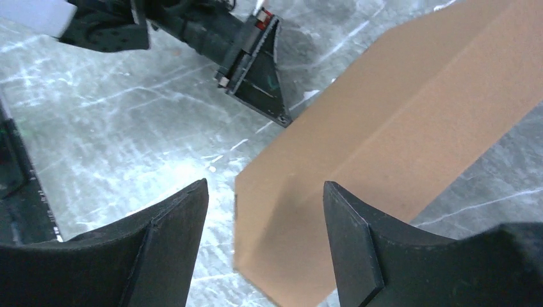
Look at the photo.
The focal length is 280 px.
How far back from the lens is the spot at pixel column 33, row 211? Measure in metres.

about 0.424 metres

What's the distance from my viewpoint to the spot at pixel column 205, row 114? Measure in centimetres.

about 39.0 centimetres

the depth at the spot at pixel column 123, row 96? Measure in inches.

about 16.5 inches

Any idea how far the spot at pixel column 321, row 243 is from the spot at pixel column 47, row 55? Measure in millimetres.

about 550 millimetres

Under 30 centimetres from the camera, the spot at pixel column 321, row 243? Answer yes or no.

yes

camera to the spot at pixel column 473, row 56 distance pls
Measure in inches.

about 6.0 inches

